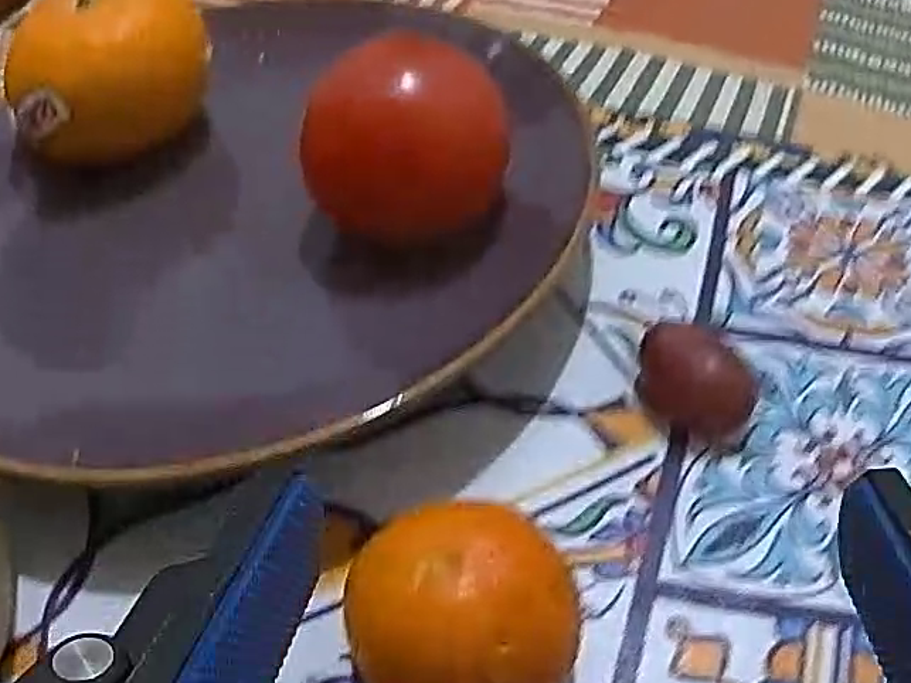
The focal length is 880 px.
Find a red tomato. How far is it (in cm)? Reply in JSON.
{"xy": [407, 122], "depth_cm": 17.9}
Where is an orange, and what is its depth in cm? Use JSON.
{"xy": [455, 602], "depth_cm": 11.7}
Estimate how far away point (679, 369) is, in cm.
17.5
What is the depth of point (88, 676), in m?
0.068
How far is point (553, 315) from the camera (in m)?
0.203
